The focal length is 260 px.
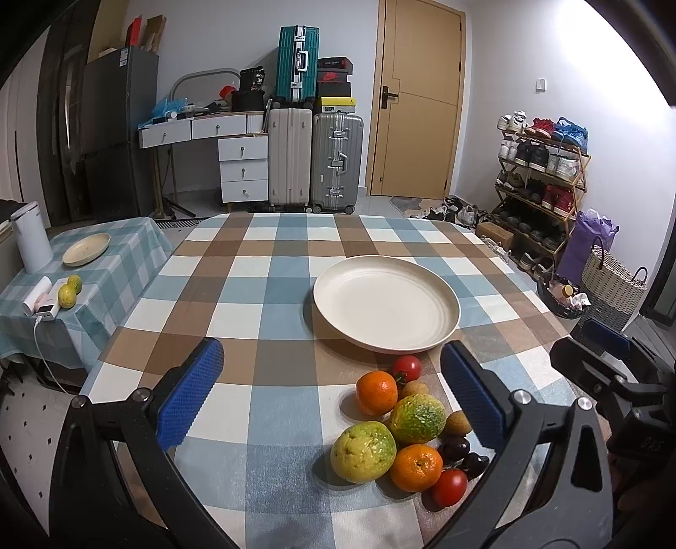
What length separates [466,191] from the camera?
2.431 meters

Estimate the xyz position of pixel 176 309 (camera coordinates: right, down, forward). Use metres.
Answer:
(-0.223, 0.064, 0.322)

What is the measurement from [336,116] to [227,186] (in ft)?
3.140

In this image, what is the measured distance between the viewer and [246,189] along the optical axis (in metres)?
1.811

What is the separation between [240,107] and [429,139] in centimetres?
189.2

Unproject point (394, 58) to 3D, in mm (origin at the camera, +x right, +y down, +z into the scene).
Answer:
(630, -2079, 1939)

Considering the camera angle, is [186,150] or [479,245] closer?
[479,245]

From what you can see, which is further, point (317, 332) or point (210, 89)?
point (210, 89)

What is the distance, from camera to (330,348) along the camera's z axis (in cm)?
29.3

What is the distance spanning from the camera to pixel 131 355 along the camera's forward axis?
9.36 inches

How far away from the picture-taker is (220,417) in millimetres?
200

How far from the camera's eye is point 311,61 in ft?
5.142

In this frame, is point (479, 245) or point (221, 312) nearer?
point (221, 312)

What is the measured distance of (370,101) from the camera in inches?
84.61

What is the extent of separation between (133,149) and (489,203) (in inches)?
118.10

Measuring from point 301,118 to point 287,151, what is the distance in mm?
270

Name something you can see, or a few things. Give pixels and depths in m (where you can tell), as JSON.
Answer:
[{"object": "empty cream plate", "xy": [385, 308], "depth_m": 0.356}, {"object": "shoe rack", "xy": [541, 177], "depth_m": 1.255}, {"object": "small plate", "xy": [85, 248]}, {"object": "side table", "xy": [123, 253], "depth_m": 0.617}, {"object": "white jug", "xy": [31, 241]}]

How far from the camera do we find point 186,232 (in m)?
1.631
